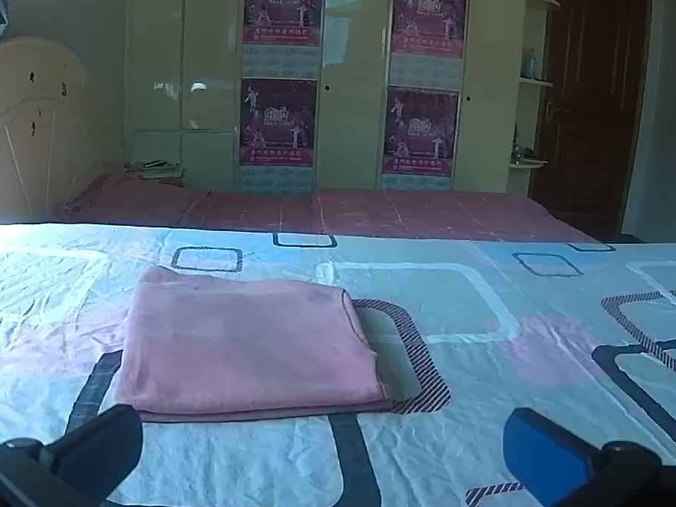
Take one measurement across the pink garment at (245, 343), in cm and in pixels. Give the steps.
Actual size ≈ 23.0 cm
Edges: (124, 343), (367, 343)
Size in pixels = 367 − 124 = 243 px
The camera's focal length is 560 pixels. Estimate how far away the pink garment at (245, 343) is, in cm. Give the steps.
Depth = focal length × actual size / size in pixels = 560 × 23.0 / 243 = 53.0 cm
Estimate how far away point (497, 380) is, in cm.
54.2
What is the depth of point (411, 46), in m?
2.617
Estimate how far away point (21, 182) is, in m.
1.432
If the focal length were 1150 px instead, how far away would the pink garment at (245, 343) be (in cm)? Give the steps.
Depth = focal length × actual size / size in pixels = 1150 × 23.0 / 243 = 108.8 cm
